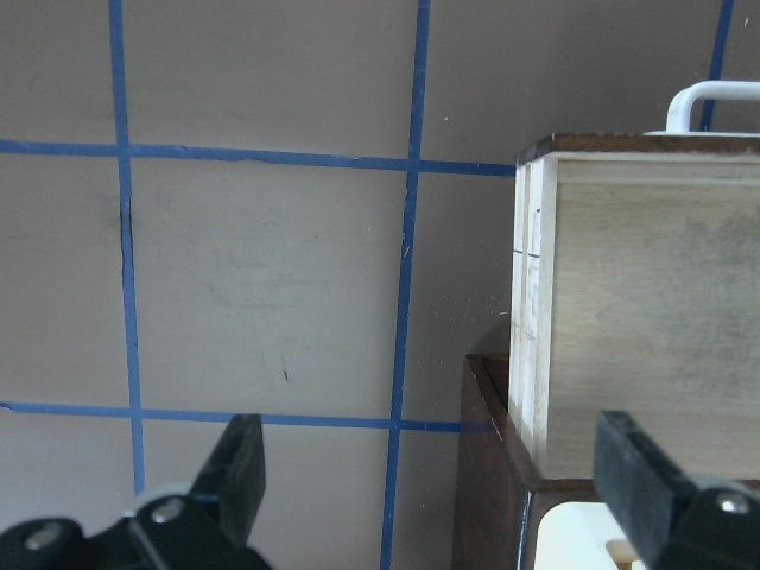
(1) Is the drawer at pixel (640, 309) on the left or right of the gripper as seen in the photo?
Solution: right
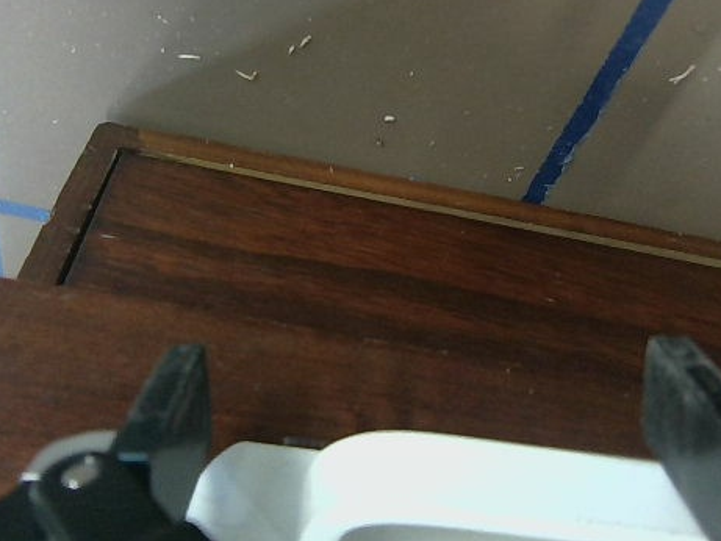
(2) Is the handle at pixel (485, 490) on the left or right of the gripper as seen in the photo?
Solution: right
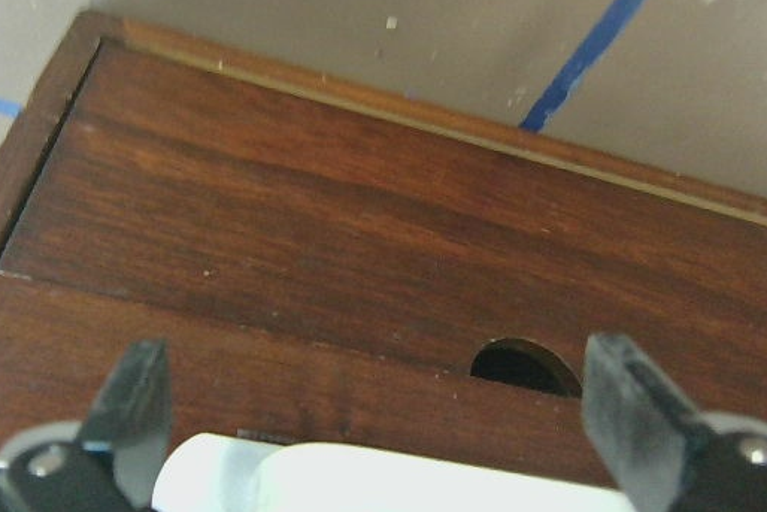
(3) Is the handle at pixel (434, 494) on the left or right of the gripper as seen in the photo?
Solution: right
